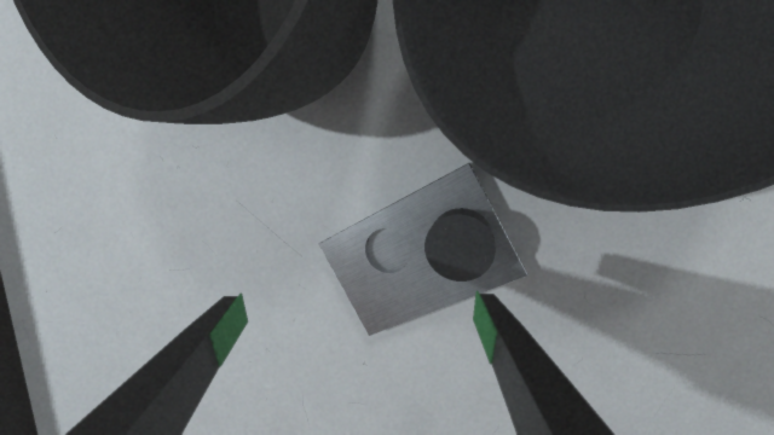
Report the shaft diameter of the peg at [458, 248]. Around 3 cm.
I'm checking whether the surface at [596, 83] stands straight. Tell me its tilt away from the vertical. Around 90°.
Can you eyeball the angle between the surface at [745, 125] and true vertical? Around 30°.
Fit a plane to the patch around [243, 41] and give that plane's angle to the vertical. Around 90°.
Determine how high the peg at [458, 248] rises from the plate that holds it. Around 2 cm.
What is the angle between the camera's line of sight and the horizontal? Around 71°.
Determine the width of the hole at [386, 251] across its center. Around 3 cm.
